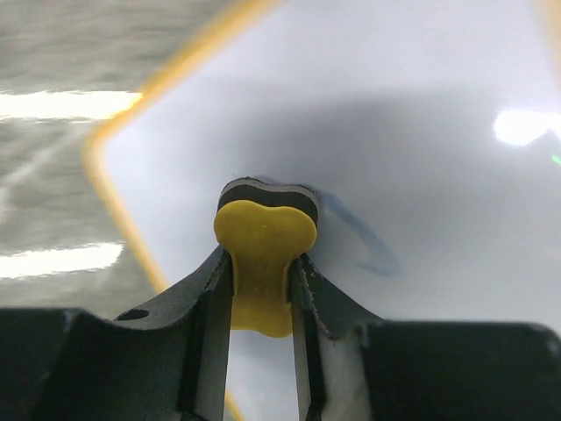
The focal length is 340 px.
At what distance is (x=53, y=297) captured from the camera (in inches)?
7.95

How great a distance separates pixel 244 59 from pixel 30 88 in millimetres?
116

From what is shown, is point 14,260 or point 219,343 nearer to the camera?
point 219,343

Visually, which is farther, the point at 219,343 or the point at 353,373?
the point at 219,343

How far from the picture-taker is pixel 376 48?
0.213m

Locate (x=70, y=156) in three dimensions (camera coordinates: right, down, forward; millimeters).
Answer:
(-116, -31, 189)

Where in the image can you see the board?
(421, 158)

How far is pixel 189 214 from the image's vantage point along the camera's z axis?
0.703 ft

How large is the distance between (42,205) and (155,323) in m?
0.167

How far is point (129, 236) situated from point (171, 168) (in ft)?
0.158

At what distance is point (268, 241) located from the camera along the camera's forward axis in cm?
12.0

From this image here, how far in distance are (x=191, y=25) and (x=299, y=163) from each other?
0.101 meters

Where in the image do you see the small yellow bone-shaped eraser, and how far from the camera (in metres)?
(261, 250), 0.122 metres

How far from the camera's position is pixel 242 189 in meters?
0.121

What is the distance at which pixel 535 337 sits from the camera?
1.32 inches

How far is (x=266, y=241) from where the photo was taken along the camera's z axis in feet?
0.395

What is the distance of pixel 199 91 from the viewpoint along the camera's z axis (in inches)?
7.91

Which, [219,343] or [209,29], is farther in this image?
[209,29]

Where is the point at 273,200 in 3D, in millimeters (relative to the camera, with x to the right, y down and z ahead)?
(-2, -4, 120)
